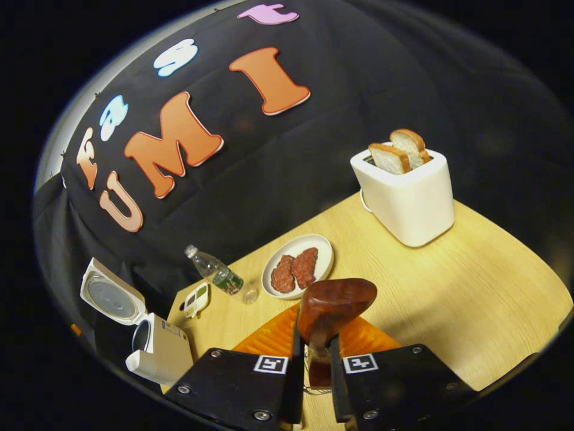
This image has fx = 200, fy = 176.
camera to the wooden spoon near x=334, y=305 distance pls
In cm, please. Reply in plain English.
It's roughly 6.6 cm from the lens.
Tell me the distance from the camera to the spot at pixel x=452, y=201. In cm, please. Reply in plain English.
Somewhere near 22.0 cm.
Can you tell how far the spot at pixel x=290, y=199 is from the camera? In cm, please. Reply in plain English.
It's 63.8 cm away.
How far is it from the spot at pixel x=452, y=201 over to the wooden spoon near x=334, y=305? In cm, please. Reply in plain English.
They're about 29.5 cm apart.
What's the spatial distance between the spot at pixel x=269, y=265 and the spot at pixel x=227, y=128? In cm, please. Reply in plain English.
Straight line: 47.3 cm.
How far does the camera sit from the spot at pixel x=354, y=330? In cm, please. Reply in plain English.
The spot at pixel x=354, y=330 sits about 9.0 cm away.
I need the actual distance from the spot at pixel x=290, y=199 to the spot at pixel x=354, y=330, not the on-screen one. In cm, please. Reply in plain English.
They're about 56.5 cm apart.
